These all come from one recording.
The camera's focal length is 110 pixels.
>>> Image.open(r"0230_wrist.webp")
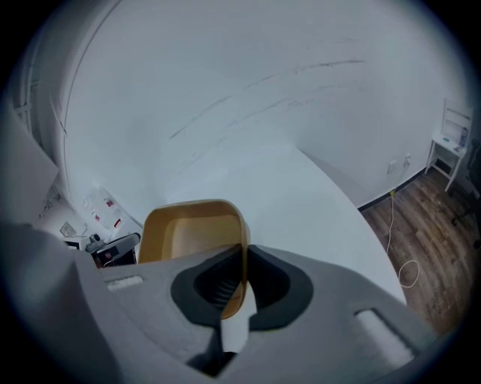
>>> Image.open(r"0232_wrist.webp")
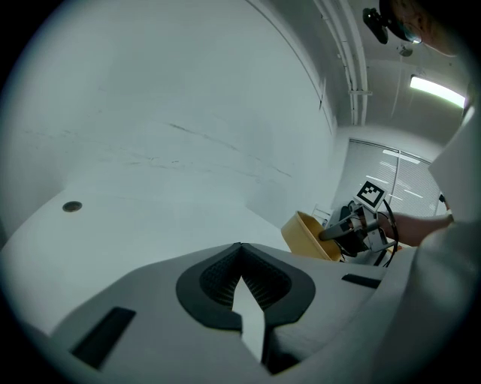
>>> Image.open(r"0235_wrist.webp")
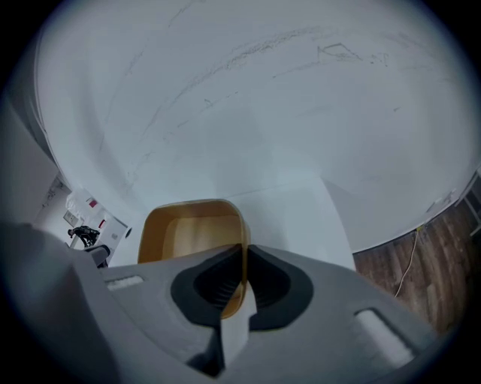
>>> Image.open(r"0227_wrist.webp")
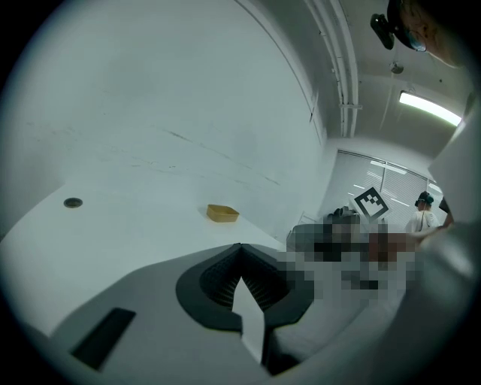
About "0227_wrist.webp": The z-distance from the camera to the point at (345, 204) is 196.0 cm.
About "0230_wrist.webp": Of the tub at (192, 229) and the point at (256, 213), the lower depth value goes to the tub at (192, 229).
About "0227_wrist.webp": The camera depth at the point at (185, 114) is 40.4 cm.
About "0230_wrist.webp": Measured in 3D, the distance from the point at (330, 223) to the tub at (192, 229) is 25.7 cm.
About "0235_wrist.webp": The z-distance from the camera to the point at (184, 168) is 21.3 cm.
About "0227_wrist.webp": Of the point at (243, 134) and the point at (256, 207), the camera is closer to the point at (243, 134).
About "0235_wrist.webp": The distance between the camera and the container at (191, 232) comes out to 14.9 cm.
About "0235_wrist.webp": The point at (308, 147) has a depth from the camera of 15.0 cm.
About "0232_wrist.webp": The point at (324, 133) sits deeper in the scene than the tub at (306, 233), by 131.4 cm.
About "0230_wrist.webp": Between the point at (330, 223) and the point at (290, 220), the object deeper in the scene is the point at (290, 220).
